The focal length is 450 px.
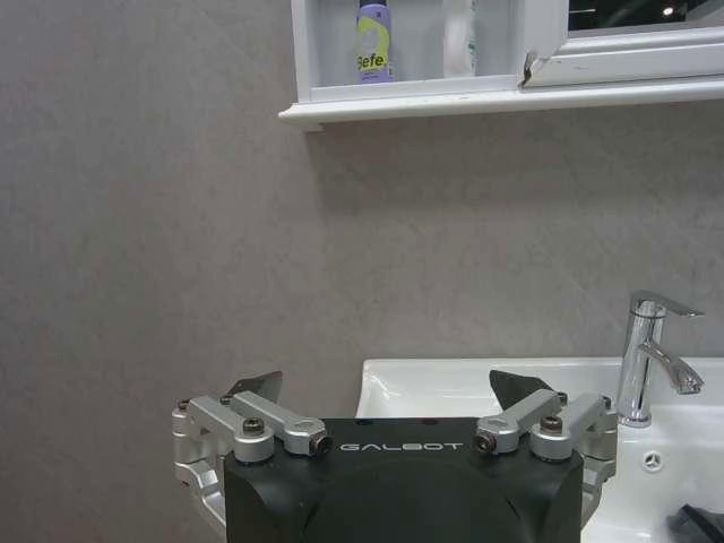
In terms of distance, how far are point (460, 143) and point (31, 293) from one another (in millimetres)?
773

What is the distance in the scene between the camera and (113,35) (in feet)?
2.198

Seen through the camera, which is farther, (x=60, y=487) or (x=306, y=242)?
(x=60, y=487)

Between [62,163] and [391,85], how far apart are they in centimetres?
55.6

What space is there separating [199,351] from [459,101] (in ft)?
1.888

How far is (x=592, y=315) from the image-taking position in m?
0.684

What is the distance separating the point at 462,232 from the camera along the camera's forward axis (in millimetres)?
676

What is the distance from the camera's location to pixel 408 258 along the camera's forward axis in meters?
0.694

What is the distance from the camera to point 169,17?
65.6cm

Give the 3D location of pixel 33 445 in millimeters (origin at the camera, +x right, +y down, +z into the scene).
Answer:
(-636, 325, 853)

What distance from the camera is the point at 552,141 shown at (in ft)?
2.080

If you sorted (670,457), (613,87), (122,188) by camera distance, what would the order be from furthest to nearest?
1. (122,188)
2. (670,457)
3. (613,87)

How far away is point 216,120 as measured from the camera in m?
0.682

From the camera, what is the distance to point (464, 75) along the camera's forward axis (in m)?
0.549

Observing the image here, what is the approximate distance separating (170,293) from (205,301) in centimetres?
6.2

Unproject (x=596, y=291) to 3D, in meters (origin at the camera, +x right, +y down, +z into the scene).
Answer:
(0.355, 0.022, 0.674)

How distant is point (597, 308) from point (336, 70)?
53.0 cm

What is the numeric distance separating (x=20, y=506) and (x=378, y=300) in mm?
846

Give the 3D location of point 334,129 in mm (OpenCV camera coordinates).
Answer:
(-43, -220, 663)

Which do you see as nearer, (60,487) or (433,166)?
(433,166)

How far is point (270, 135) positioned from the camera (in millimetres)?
677

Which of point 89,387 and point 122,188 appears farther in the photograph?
point 89,387

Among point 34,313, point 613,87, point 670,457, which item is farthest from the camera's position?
point 34,313
